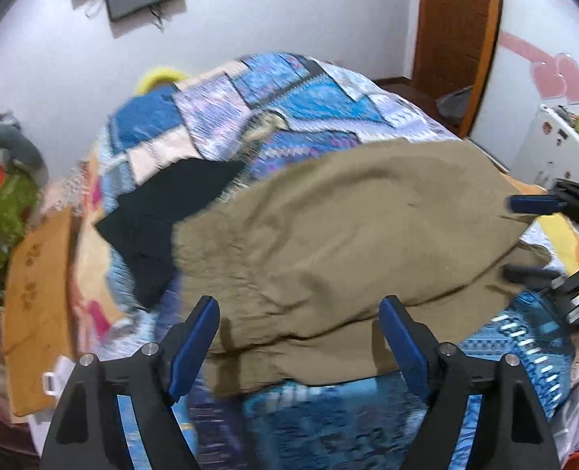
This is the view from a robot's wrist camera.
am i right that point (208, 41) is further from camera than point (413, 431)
yes
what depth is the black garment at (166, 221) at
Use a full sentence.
In camera coordinates, the black garment at (166, 221) has a depth of 379 millimetres.
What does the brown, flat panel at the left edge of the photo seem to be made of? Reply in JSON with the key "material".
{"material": "wood"}
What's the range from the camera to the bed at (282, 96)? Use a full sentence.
The estimated depth of the bed at (282, 96) from the camera is 573 millimetres.
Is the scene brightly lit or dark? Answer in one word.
Bright
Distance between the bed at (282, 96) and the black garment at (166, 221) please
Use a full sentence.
Measured point to point, the bed at (282, 96) and the black garment at (166, 221) are 433 millimetres apart.
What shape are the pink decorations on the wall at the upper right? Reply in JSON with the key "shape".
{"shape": "heart"}
